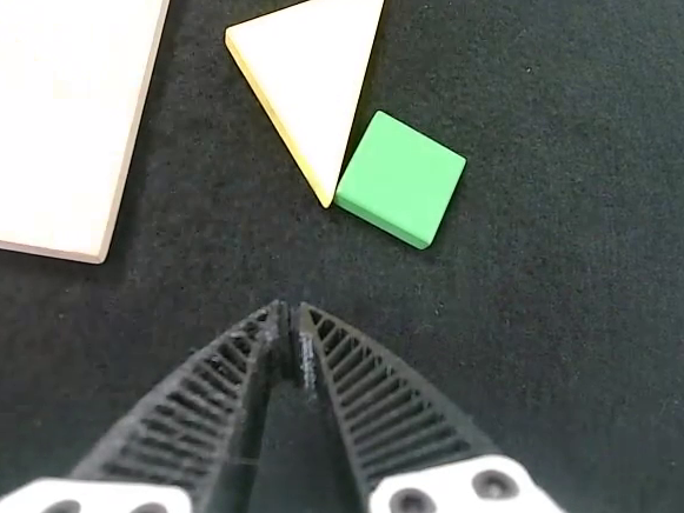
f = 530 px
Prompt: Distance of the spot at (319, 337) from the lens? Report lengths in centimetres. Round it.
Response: 12 centimetres

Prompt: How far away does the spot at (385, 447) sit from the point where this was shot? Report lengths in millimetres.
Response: 87 millimetres

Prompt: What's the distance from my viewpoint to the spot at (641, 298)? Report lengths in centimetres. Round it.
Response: 20 centimetres

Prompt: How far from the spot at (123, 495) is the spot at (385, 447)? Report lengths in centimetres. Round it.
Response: 4 centimetres

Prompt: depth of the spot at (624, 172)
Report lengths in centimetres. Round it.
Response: 21 centimetres

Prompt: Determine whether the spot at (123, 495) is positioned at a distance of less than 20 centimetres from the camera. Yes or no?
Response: yes

